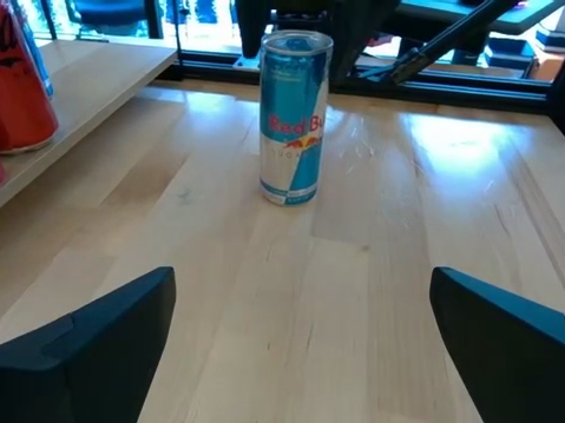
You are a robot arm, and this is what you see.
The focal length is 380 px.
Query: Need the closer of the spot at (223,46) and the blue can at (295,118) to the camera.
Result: the blue can at (295,118)
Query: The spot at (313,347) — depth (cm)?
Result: 23.7 cm
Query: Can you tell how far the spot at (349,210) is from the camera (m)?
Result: 0.343 m
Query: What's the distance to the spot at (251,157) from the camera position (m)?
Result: 0.403 m
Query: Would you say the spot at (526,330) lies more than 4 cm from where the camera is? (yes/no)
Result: yes
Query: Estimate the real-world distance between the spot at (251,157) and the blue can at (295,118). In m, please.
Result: 0.129 m
